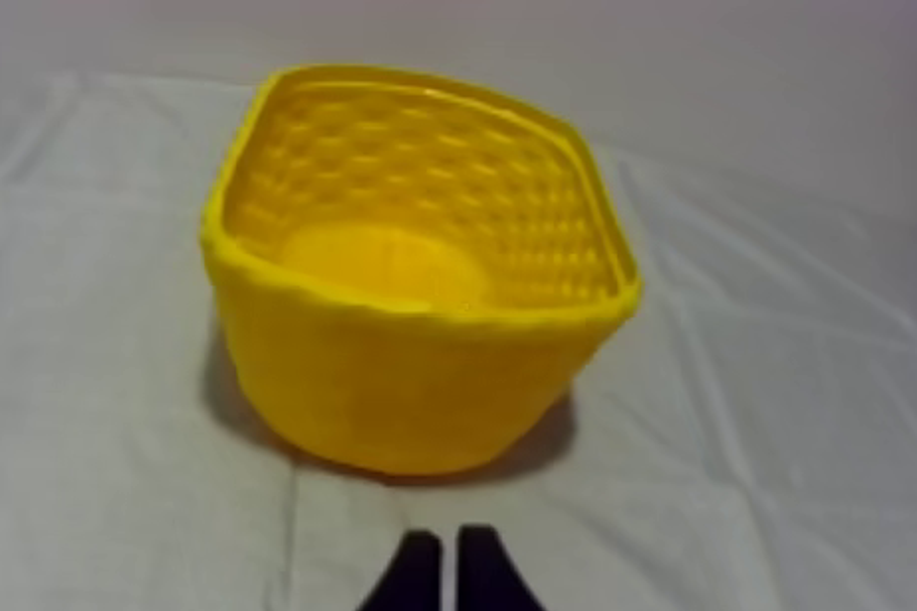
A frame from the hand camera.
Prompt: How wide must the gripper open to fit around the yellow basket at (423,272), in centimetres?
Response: 16.2

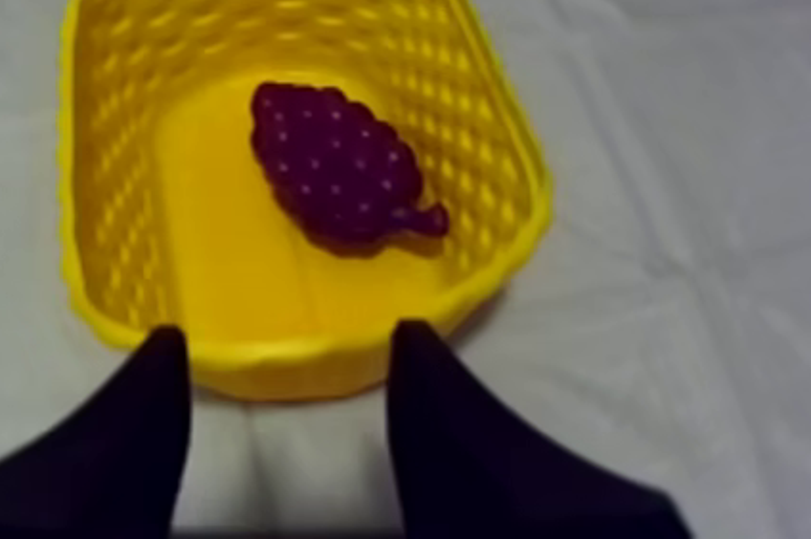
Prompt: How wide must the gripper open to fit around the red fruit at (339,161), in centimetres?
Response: 6.1

